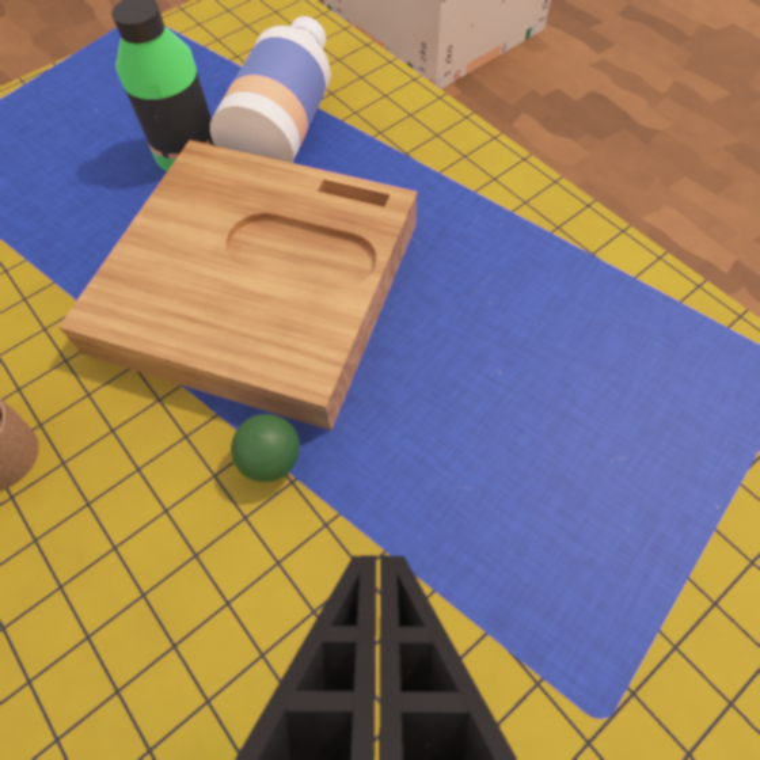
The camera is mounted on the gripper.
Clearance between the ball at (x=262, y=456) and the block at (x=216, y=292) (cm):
1.0
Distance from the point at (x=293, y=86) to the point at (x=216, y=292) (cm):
17.4
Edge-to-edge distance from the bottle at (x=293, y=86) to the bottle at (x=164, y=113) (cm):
1.0
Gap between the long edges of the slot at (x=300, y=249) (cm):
4.7
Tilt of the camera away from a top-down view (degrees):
29
